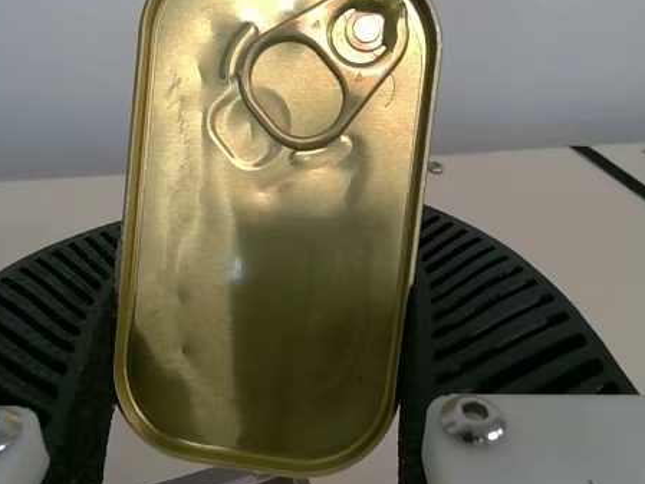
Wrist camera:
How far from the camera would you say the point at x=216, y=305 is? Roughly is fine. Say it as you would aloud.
Ninety-nine millimetres
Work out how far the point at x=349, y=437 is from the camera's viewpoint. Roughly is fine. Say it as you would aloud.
One hundred one millimetres
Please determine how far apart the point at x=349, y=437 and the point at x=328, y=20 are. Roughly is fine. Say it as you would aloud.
Seventy-two millimetres
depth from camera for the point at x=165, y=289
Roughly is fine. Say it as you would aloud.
Ninety-eight millimetres
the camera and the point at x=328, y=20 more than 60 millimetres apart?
Yes
